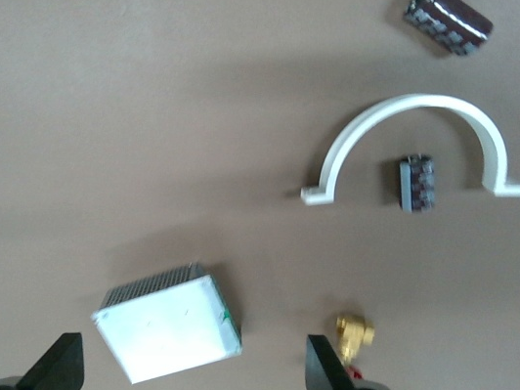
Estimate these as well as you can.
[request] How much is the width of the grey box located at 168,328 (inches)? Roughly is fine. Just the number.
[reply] 5
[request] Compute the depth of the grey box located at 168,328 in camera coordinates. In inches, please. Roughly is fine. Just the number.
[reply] 15
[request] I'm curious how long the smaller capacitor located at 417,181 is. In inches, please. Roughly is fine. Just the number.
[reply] 2
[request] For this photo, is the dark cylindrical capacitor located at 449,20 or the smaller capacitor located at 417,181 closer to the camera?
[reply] dark cylindrical capacitor
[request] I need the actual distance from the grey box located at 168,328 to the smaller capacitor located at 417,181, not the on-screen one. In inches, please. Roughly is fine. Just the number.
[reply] 11
